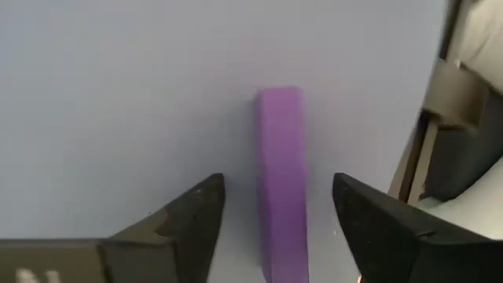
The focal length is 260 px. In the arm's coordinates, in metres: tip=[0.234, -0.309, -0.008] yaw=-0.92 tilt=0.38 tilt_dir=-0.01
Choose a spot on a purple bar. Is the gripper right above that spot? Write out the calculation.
Purple bar: at (280, 181)
Spot straight below the gripper: (277, 188)
Error right in the picture ~ -0.005 m
Error up in the picture ~ 0.008 m
Picture right, in the arm's axes = (cos(yaw), sin(yaw)) = (cos(-0.92), sin(-0.92)) = (0.606, -0.796)
Picture up, in the arm's axes = (-sin(yaw), cos(yaw)) = (0.796, 0.606)
Move = error right * picture right + error up * picture up = -0.005 * (0.606, -0.796) + 0.008 * (0.796, 0.606) = (0.003, 0.009) m
Goal = tip + move = (0.234, -0.309) + (0.003, 0.009) = (0.237, -0.300) m
Distance to move = sqrt(0.003**2 + 0.009**2) = 0.009 m
Lined up (within 0.02 m)? 0.009 < 0.02, so yes
